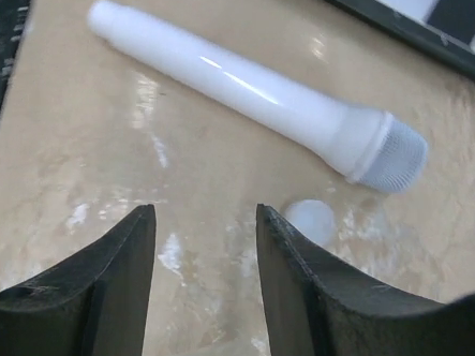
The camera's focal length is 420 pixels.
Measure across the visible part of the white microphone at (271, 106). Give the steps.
Real span ≈ 21.8 cm
Opposite edges: (105, 39), (422, 168)
Apparent span = √((422 - 105)² + (168 - 39)²) = 342 px
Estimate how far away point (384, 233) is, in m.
0.279
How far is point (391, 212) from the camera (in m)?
0.280
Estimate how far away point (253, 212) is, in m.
0.282
